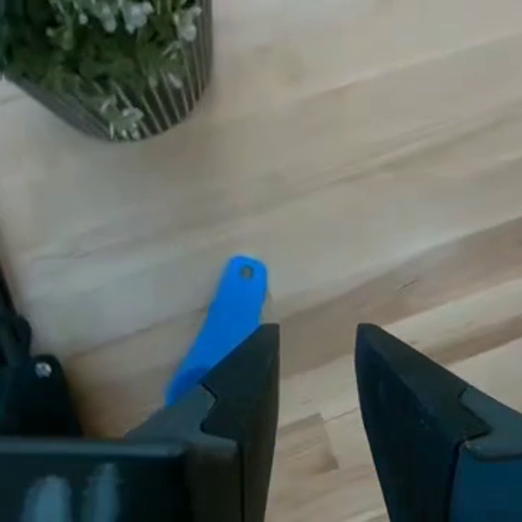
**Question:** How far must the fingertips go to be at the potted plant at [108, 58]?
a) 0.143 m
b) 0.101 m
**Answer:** a

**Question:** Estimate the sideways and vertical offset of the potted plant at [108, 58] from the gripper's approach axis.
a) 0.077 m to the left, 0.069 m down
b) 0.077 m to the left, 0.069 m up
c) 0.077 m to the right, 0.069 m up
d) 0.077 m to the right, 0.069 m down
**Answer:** b

